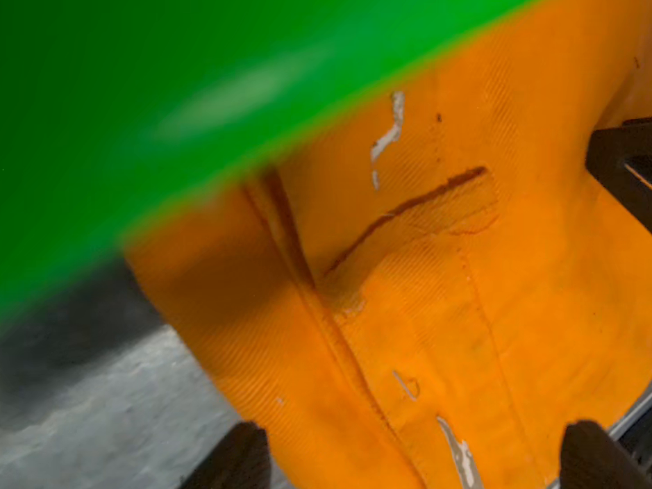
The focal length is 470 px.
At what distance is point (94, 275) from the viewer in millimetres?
115

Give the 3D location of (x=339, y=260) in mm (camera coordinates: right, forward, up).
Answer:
(5, 125, -3)

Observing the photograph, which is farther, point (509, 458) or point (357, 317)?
point (509, 458)

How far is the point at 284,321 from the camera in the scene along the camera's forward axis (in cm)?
12.5

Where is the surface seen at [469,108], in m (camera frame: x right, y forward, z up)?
(0.041, 0.125, 0.036)

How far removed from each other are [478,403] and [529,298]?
1.50 inches

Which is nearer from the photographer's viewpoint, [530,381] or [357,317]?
[357,317]

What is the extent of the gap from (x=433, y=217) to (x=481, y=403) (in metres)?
0.069

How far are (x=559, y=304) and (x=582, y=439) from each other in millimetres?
94

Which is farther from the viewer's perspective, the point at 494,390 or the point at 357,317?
the point at 494,390

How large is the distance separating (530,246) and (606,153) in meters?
0.041

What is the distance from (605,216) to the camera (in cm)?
16.7

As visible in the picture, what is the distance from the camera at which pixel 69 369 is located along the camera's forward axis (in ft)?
0.394

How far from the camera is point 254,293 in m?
0.121

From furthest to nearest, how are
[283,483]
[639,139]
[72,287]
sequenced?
[283,483]
[639,139]
[72,287]

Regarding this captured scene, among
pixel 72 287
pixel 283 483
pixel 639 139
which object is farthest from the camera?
pixel 283 483

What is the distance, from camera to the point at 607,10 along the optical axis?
0.440 ft

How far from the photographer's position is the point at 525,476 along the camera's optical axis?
184 mm

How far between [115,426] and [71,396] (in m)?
0.013

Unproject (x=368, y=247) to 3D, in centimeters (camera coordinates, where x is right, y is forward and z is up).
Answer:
(1.2, 12.7, 0.0)

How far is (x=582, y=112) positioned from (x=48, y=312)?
6.21 inches

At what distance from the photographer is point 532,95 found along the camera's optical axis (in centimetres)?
13.2

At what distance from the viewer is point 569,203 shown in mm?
155
